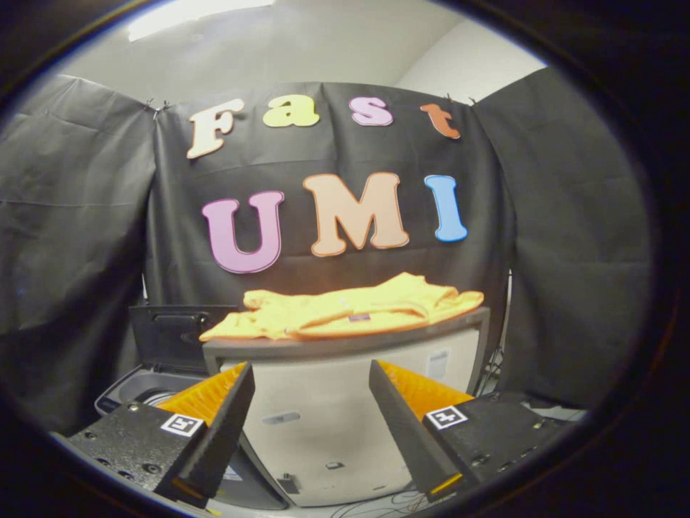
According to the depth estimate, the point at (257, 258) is 73 cm from the camera.
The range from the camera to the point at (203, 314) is 48 cm.
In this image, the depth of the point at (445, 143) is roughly 83 cm.
